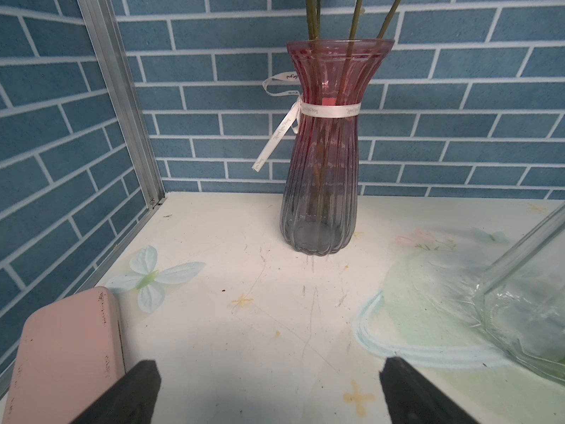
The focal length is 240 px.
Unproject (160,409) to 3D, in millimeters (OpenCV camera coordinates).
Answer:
(-94, 141, 168)

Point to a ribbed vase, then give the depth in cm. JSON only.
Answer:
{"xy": [320, 165], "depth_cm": 26.9}

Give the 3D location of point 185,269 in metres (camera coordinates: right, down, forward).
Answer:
(-0.123, 0.068, 0.288)

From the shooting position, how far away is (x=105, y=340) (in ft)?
0.642

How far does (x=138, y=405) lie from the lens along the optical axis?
2.84 inches

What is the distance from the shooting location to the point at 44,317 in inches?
8.36

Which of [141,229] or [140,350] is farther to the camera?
[141,229]

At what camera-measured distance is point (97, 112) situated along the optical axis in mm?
372

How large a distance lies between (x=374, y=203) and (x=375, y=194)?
0.074 m

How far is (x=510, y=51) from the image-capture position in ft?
1.213

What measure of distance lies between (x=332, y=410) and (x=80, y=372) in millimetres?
203

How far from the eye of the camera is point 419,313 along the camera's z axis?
0.814 feet

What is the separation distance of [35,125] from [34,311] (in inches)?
8.42

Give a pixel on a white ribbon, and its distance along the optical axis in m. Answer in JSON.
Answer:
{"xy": [330, 110], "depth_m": 0.242}

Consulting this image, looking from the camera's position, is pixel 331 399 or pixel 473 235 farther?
pixel 473 235

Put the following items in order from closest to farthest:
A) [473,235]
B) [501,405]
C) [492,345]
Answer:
[501,405]
[492,345]
[473,235]

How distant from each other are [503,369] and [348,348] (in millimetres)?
128

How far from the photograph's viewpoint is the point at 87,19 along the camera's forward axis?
0.348 meters

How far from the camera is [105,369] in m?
0.177
